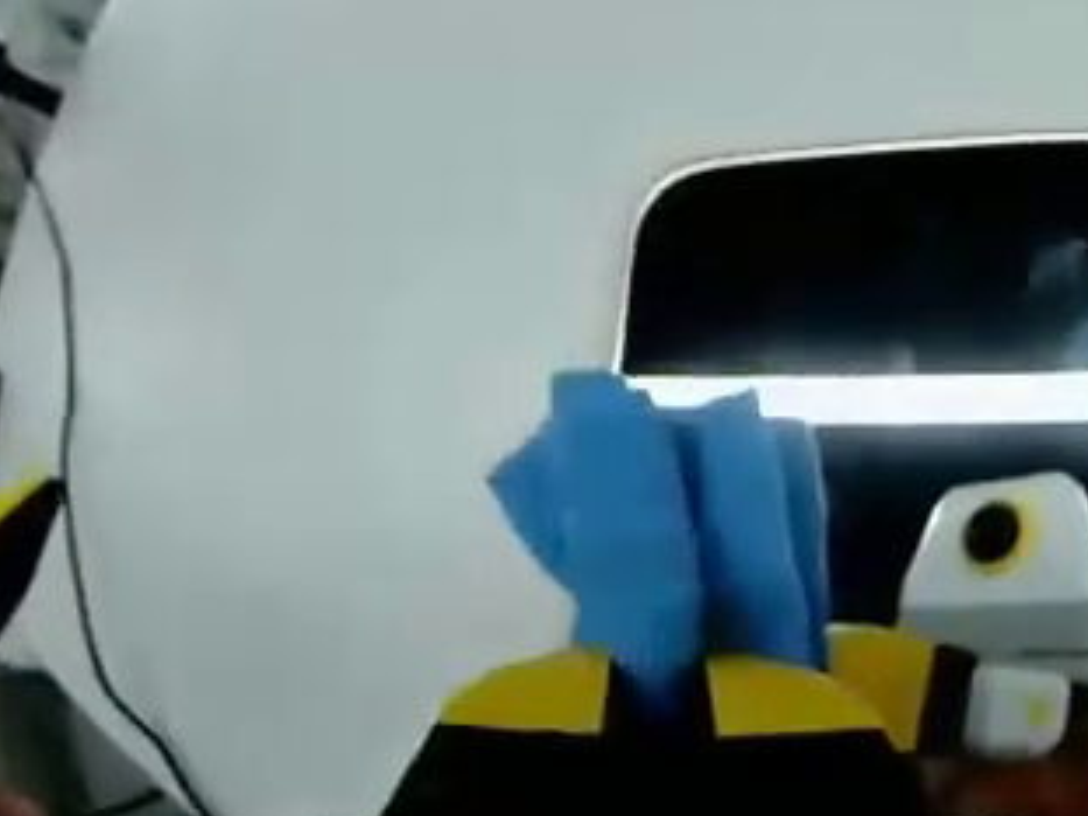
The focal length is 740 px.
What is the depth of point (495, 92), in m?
0.207
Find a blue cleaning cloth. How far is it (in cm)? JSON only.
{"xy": [676, 523], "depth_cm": 11.0}
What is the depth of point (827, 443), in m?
0.131
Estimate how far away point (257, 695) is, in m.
0.190
